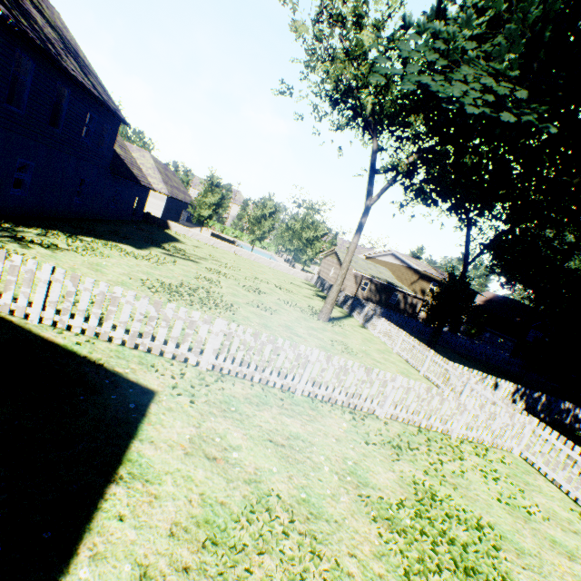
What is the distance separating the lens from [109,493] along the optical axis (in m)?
3.41

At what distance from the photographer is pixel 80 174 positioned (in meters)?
17.1

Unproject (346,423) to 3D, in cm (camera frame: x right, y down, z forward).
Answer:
(134, 320, 698)

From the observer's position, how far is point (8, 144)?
38.4ft

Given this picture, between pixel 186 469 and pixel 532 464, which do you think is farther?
pixel 532 464

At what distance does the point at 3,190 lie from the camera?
12.2 meters

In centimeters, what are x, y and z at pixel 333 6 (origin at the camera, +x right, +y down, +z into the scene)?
(187, -1229, 1259)

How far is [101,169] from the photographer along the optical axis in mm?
19109

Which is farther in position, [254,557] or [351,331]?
[351,331]

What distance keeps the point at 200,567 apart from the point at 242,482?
4.07 ft

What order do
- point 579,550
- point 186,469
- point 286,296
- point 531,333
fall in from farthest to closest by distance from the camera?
point 531,333
point 286,296
point 579,550
point 186,469

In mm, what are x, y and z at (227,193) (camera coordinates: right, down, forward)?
(-17131, -26251, 78875)

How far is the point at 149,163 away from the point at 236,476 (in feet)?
140

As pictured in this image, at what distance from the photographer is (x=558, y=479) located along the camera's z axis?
793cm

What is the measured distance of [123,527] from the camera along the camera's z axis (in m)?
3.13

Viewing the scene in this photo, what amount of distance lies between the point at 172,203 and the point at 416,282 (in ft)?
119

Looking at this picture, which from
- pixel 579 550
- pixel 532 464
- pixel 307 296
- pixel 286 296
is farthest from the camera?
pixel 307 296

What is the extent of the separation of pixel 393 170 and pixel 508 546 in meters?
14.6

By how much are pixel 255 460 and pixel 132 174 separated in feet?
89.4

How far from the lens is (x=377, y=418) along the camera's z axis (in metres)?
7.82

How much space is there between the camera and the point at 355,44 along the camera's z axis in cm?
1193

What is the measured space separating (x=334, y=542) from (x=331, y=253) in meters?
48.6
